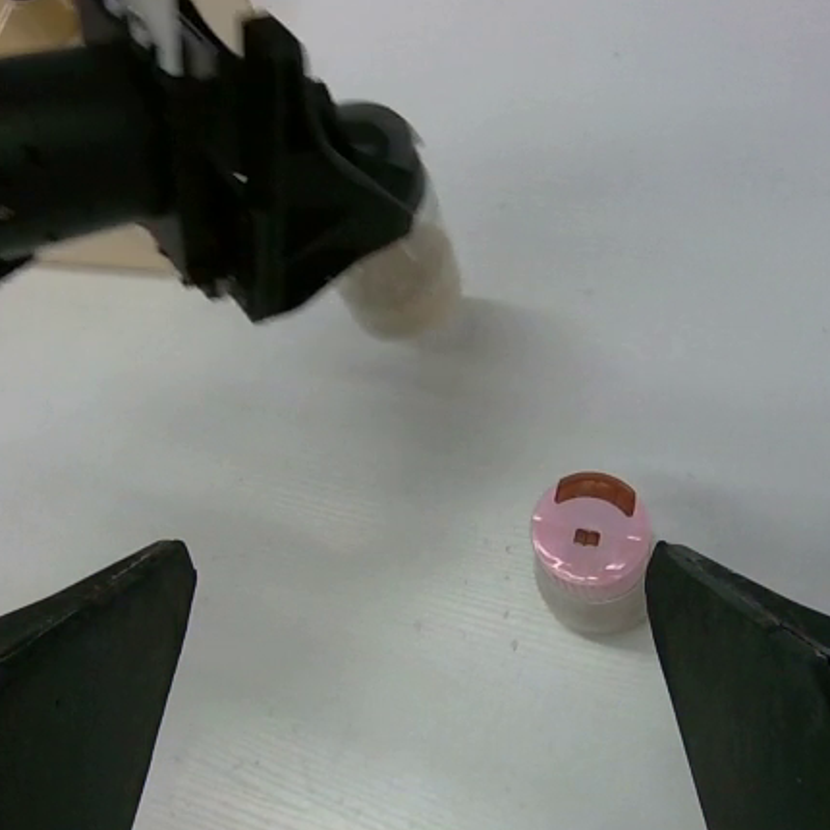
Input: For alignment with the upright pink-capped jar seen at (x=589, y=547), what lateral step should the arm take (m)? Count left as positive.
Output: -0.067
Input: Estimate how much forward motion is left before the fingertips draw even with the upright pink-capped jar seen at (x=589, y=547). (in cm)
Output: 8.3
